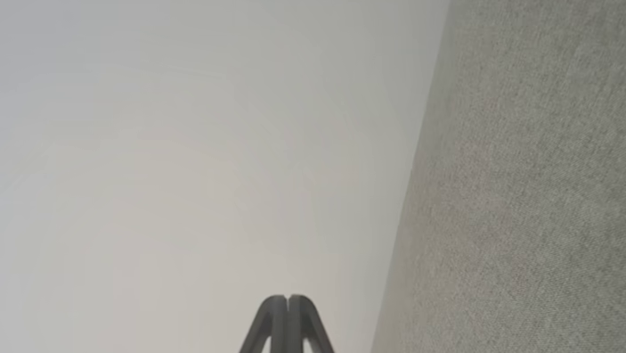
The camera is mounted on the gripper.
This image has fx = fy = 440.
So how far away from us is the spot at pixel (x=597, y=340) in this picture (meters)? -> 0.158 m from the camera.
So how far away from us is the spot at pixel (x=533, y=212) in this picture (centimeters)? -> Roughly 20.3 cm from the viewpoint.
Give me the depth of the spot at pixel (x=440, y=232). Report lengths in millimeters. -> I'd say 312 mm.
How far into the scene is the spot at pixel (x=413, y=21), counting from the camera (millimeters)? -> Around 536 mm.
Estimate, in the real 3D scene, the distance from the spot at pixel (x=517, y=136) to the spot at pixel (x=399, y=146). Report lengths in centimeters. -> That's roughly 35.2 cm.
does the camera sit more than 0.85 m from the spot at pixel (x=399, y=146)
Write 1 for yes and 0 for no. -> 0
